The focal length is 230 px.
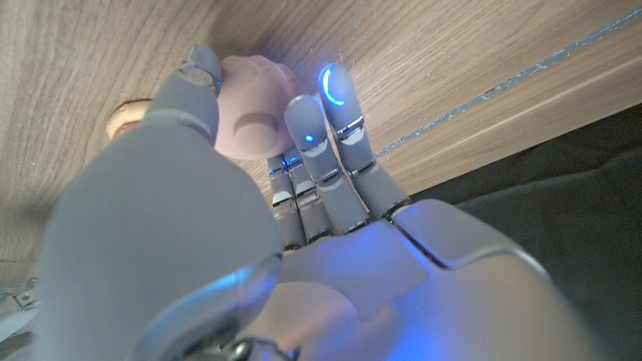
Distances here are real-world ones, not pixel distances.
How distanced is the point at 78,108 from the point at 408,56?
0.294 meters

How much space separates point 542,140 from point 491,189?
11.3 centimetres

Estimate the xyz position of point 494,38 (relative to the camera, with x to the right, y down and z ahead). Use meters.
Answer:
(0.166, -0.126, 0.209)

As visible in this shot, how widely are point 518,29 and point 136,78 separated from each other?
33.3 centimetres

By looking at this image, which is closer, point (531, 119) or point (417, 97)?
point (417, 97)

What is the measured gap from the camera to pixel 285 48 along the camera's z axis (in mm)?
180

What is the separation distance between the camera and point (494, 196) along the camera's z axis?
18.13 inches

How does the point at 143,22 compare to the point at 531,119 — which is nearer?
the point at 143,22

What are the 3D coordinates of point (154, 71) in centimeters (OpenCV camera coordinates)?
(-12.8, -8.3, 17.7)

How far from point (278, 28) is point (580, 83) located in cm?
39.2

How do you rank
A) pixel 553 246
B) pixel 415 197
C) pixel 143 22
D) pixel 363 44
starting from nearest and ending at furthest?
1. pixel 143 22
2. pixel 363 44
3. pixel 553 246
4. pixel 415 197

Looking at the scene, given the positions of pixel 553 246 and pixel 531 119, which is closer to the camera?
pixel 531 119

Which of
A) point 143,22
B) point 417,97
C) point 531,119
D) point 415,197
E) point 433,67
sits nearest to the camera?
point 143,22

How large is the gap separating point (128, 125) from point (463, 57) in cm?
31.4

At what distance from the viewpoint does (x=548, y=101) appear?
0.315 m

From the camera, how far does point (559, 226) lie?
1.281 feet

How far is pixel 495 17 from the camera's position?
0.624ft

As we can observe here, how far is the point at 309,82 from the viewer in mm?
213

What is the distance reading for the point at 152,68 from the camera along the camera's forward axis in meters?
0.175

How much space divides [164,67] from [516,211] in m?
0.580

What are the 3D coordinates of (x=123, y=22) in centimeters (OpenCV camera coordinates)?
(-12.5, -9.8, 14.6)

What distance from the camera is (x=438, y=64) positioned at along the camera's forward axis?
0.223 m

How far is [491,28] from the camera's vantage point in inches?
7.83
